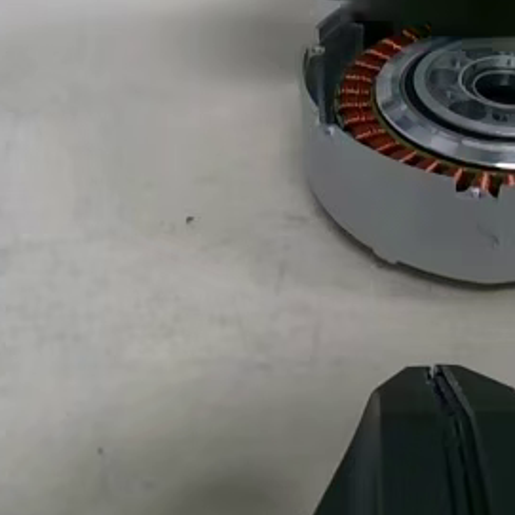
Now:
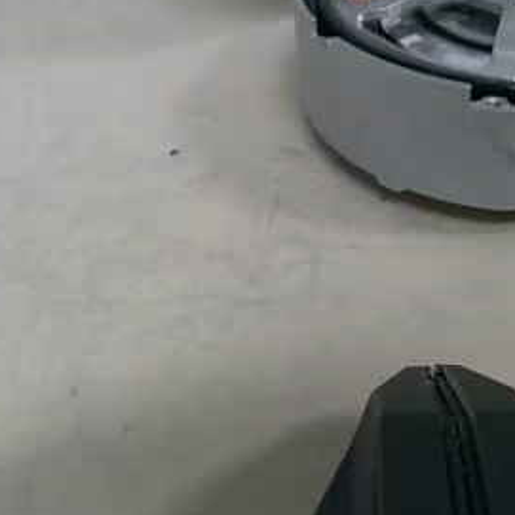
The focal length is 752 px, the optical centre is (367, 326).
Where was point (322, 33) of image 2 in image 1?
[324, 120]
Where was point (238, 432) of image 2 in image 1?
[246, 490]
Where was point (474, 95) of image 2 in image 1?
[459, 187]
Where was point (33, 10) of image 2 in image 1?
[57, 73]
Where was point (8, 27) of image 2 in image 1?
[34, 90]
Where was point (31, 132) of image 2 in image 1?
[57, 196]
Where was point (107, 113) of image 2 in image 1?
[127, 178]
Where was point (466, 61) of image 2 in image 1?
[455, 147]
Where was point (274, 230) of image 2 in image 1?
[280, 297]
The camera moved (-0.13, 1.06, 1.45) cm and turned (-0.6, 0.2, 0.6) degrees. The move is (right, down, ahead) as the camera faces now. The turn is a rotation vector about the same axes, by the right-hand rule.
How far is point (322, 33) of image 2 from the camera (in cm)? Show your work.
Same point in image 1: (324, 120)
Lens distortion: small
With the camera's turn undone = (324, 120) rotated by (0.6, -0.2, -0.6) degrees = (319, 112)
Parallax in y = 112 - 33 = 79 px
Pixels from centre = 112 - 326 = -214 px
Depth = (focal length * move down - pixels from centre * move ahead) / parallax = (752 * 1.06 - (-214) * 1.45) / 79 = (797.12 - (-310.3)) / 79 = 1107.42 / 79 = 14.0 cm
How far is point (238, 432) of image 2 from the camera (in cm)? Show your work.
Same point in image 1: (246, 490)
Lens distortion: small
With the camera's turn undone = (246, 490) rotated by (0.6, -0.2, -0.6) degrees = (245, 483)
Parallax in y = 483 - 432 = 51 px
Pixels from centre = 483 - 326 = 157 px
Depth = (focal length * move down - pixels from centre * move ahead) / parallax = (752 * 1.06 - 157 * 1.45) / 51 = (797.12 - 227.65) / 51 = 569.47 / 51 = 11.2 cm
